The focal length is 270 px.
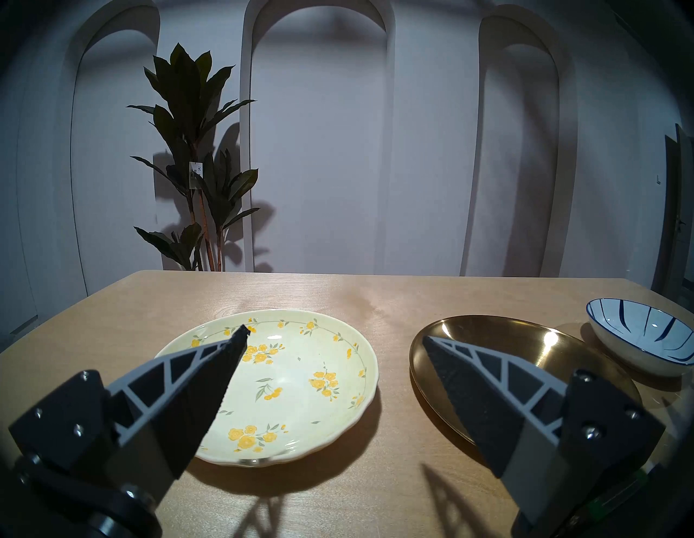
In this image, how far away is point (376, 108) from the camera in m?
1.486

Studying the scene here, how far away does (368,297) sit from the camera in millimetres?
422

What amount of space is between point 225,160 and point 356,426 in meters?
1.419

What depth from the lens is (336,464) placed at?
6.15 inches

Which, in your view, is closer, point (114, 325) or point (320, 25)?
point (114, 325)

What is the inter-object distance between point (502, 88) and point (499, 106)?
127 mm

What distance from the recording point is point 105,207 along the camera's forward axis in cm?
150.1

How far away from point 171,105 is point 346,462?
4.382 feet

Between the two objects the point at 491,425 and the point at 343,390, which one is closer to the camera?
the point at 491,425

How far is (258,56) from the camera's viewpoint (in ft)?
4.448

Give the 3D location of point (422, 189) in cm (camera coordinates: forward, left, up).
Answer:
(145.1, -46.2, 43.6)

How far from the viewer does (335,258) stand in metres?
1.723

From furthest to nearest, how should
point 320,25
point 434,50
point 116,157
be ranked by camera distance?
point 116,157 → point 320,25 → point 434,50

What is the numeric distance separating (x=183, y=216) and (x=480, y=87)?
6.418 feet

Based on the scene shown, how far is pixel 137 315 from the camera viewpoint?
0.331m

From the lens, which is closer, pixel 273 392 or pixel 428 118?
pixel 273 392

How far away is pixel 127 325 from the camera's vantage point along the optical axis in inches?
11.94

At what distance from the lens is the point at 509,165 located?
1.634 m

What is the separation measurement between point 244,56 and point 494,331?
1.672 meters

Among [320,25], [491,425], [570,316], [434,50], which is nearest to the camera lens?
[491,425]

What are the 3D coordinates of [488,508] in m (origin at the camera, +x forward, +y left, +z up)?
(0.122, -0.087, -0.142)

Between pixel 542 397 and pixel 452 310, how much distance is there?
348 millimetres

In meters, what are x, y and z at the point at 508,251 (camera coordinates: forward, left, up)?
(1.802, -1.209, 0.108)
